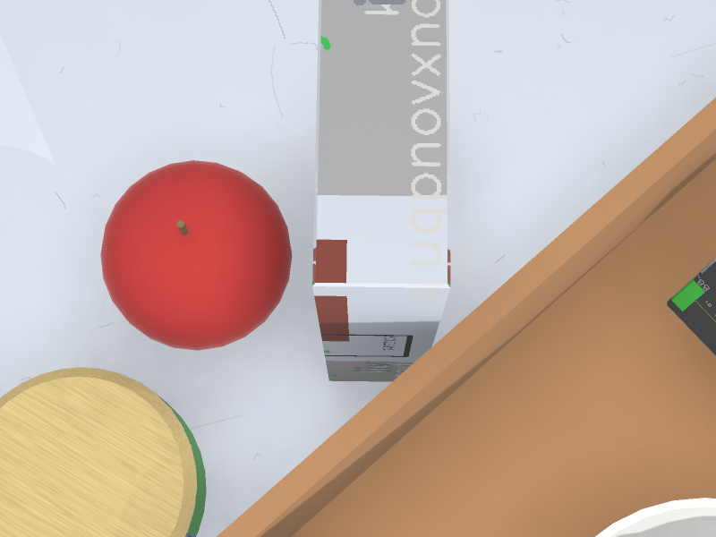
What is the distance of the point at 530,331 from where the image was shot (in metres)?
0.47

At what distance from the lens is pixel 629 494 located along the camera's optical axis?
1.477 feet

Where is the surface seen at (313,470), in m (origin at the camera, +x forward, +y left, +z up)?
(0.337, 0.012, -0.056)

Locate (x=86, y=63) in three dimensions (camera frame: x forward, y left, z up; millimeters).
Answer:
(495, 111, 84)

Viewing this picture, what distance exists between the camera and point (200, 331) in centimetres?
42.2

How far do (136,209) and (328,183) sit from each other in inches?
4.99

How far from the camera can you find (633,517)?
40.6 cm

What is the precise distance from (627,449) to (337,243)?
0.20 meters

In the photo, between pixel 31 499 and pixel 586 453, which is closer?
pixel 31 499

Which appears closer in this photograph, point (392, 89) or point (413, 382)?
point (392, 89)

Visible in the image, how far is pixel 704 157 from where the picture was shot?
1.399 ft

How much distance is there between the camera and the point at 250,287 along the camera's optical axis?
41.9 cm

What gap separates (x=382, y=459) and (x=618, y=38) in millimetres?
198

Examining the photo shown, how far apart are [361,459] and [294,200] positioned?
130 mm

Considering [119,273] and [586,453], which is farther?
[586,453]

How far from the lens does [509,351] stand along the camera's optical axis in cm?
46.3

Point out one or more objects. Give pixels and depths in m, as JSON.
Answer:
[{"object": "box", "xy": [381, 183], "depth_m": 0.313}]

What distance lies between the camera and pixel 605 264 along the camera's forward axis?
1.546ft
